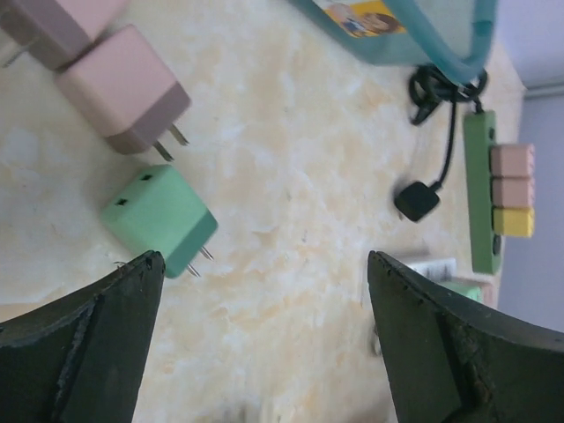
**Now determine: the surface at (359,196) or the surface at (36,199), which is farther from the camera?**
surface at (359,196)

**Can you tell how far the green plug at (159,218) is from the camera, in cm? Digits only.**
17.8

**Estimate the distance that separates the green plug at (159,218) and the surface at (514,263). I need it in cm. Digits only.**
81.8

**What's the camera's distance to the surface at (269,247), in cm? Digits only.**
27.3

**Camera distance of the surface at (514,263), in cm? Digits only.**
79.2

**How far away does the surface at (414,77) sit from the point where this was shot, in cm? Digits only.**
41.0

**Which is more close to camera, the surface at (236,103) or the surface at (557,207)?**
surface at (236,103)

